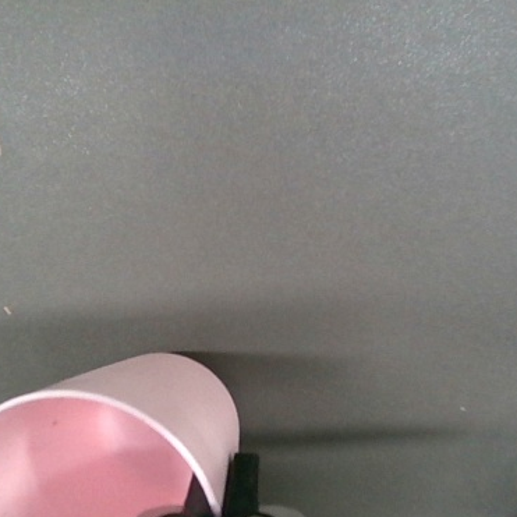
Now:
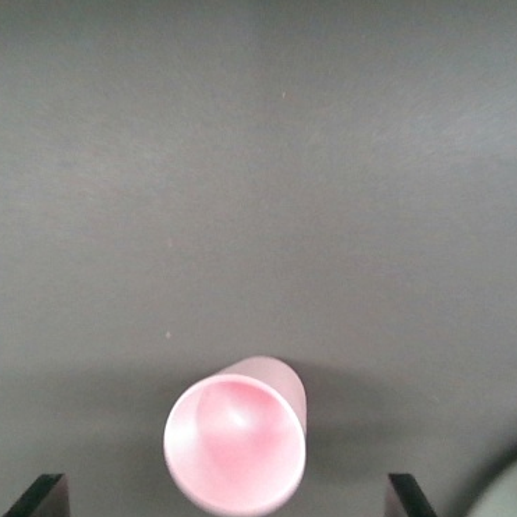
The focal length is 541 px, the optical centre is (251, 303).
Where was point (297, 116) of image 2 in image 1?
out of view
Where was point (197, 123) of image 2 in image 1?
out of view
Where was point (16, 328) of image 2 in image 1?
out of view
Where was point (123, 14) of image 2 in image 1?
out of view
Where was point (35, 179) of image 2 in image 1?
out of view
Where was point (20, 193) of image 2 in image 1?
out of view
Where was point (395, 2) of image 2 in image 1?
out of view
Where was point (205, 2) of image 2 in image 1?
out of view
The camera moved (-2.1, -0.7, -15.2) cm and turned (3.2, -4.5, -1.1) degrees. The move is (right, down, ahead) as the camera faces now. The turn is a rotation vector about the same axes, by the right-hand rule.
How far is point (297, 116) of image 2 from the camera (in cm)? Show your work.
Same point in image 1: out of view, so can't triangulate
Depth by eye ≈ 33.7 cm
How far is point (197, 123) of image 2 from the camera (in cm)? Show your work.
Same point in image 1: out of view, so can't triangulate
Depth by eye ≈ 34.7 cm
